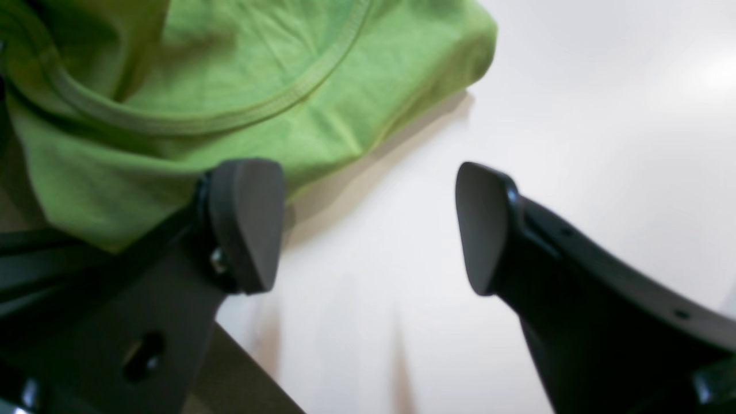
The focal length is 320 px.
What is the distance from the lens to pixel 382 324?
0.184 m

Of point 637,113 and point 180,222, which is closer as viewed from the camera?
point 180,222

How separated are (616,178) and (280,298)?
239 millimetres

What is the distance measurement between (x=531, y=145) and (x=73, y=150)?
23.6 centimetres

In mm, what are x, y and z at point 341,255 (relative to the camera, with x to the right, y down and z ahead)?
(-16, 28, 181)

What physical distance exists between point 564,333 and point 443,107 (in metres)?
0.160

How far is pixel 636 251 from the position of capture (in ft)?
0.728

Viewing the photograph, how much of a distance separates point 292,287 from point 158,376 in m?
0.114

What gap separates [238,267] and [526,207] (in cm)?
7.1

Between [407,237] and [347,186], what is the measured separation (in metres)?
0.047

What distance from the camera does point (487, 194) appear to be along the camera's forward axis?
0.081 metres

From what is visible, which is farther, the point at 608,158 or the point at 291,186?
the point at 608,158

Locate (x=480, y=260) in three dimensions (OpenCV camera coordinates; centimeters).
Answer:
(3.0, 1.4, 8.6)

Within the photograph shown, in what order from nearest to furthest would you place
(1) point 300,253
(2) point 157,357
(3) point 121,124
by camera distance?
(2) point 157,357 < (3) point 121,124 < (1) point 300,253

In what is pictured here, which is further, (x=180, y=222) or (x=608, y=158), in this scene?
(x=608, y=158)

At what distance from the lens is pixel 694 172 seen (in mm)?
236

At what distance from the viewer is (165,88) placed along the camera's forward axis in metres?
0.140

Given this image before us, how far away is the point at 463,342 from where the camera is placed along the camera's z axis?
192mm

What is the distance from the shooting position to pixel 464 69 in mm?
164

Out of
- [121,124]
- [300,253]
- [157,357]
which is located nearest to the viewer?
[157,357]

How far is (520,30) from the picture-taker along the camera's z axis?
0.209 m

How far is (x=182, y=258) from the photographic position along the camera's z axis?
68mm

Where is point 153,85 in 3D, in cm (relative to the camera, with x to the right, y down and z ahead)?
(-9.6, -5.4, 14.0)
